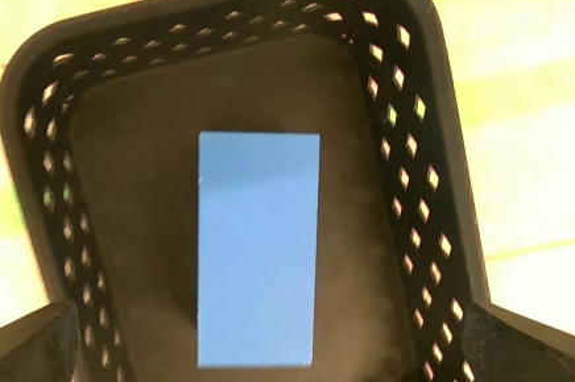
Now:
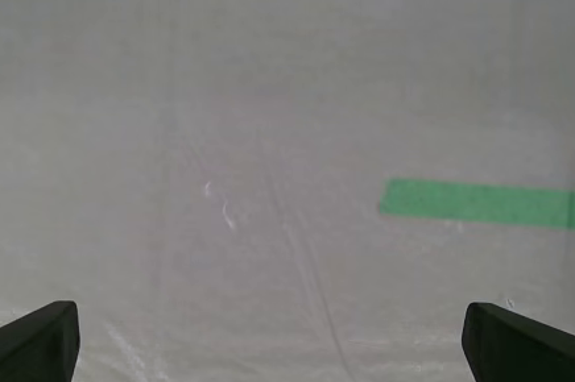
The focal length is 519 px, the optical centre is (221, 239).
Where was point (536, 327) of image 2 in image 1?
on the gripper
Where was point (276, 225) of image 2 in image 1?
out of view
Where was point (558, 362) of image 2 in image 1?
on the gripper
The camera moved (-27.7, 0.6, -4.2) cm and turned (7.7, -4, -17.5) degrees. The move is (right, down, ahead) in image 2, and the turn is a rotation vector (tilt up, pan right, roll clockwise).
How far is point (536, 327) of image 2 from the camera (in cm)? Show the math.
Same point in image 1: it moves with the camera, so can't triangulate
Depth ≈ 8.9 cm
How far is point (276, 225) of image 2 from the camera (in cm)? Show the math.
Same point in image 1: out of view, so can't triangulate
Depth ≈ 26.7 cm
